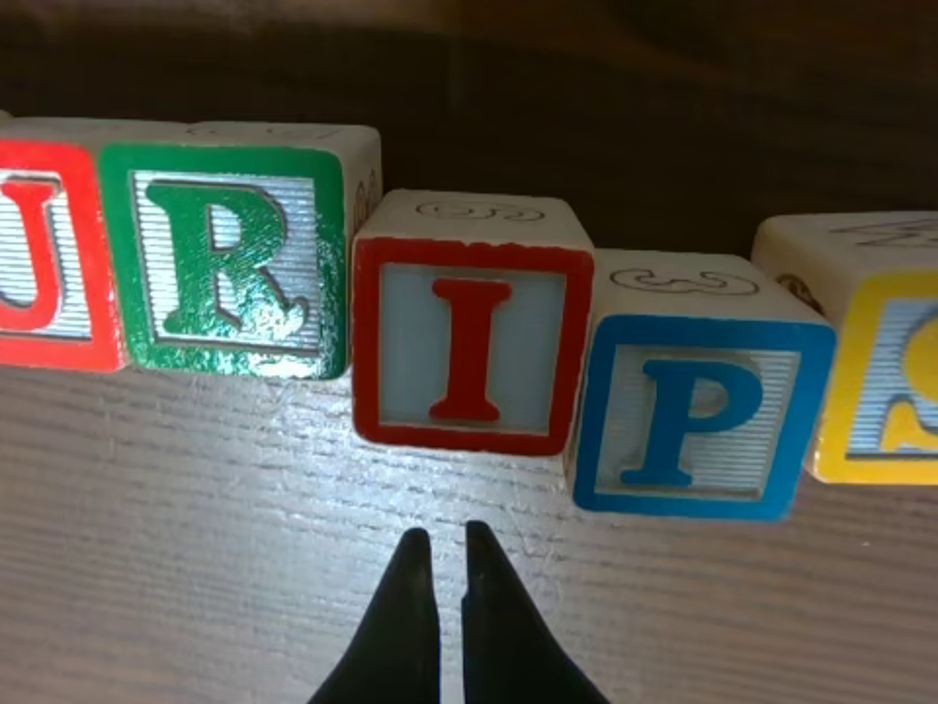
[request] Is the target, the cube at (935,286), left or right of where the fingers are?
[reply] right
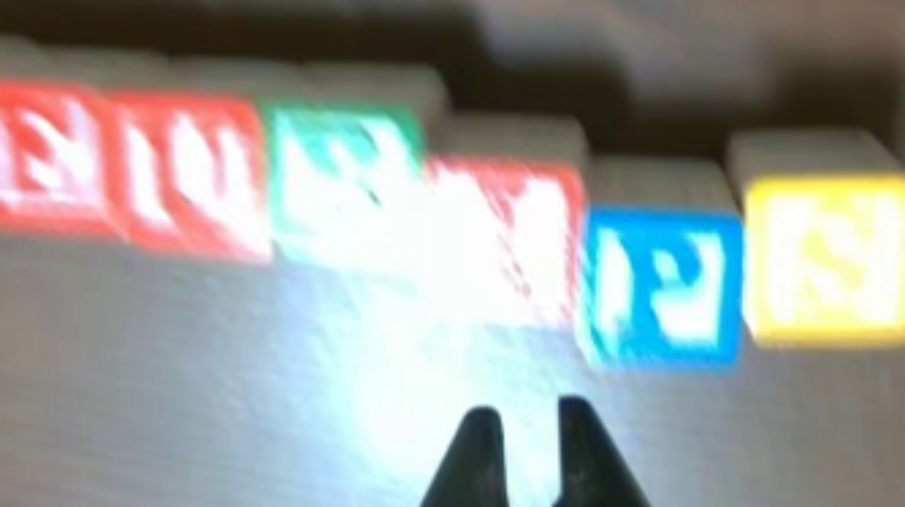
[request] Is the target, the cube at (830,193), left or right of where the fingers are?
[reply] right
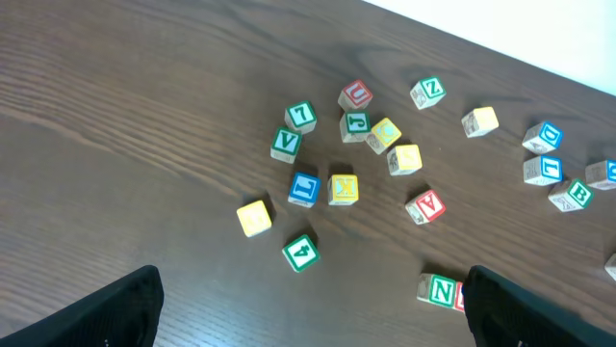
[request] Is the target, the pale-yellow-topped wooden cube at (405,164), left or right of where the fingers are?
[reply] right
